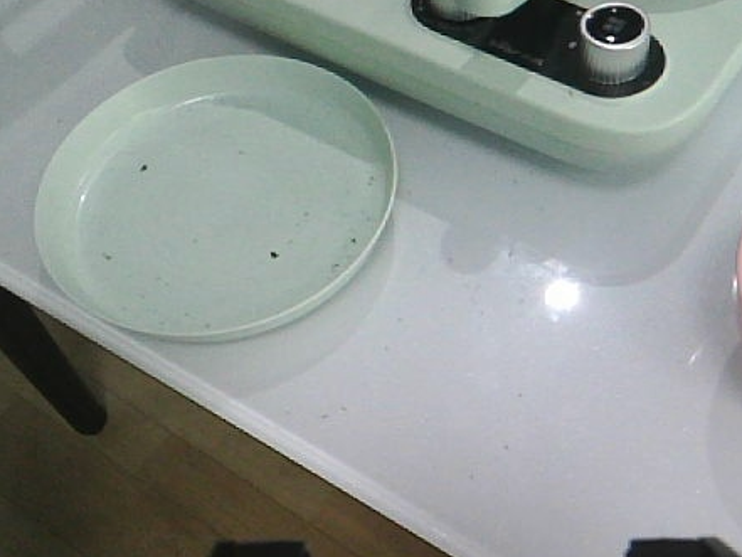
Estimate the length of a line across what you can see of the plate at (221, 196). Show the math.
Physical span ≈ 18.4 cm
Opposite edges: (38, 250), (393, 149)
Span in the image = √((393 − 38)² + (250 − 149)²) = 369 px
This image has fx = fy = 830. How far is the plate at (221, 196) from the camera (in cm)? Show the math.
Distance = focal length × physical span ÷ span in the image = 830 × 18.4 ÷ 369 = 41.4 cm
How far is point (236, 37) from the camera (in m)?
0.51
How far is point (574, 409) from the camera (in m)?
0.38
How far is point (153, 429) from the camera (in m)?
1.25
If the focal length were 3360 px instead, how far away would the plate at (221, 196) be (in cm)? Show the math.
Distance = focal length × physical span ÷ span in the image = 3360 × 18.4 ÷ 369 = 167.5 cm
